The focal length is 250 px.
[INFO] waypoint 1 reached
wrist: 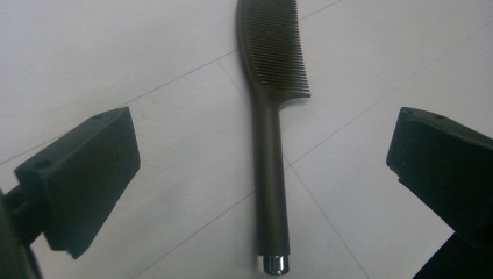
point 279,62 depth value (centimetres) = 19.1
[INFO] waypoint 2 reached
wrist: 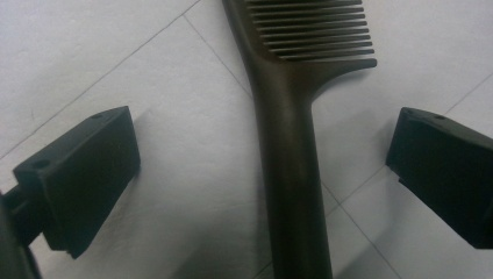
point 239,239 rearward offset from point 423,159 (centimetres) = 2.3
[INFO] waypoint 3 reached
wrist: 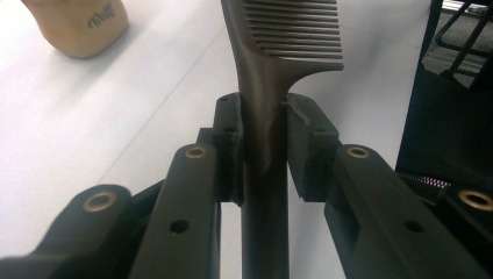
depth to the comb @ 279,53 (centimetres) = 9.3
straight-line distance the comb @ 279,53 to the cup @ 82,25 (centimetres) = 23.4
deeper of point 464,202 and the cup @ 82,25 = cup @ 82,25
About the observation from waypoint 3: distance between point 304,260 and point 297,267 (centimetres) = 0.6
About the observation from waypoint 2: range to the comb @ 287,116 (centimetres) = 8.1
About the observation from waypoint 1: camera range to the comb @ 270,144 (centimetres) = 16.5
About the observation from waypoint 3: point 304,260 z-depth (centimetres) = 16.3
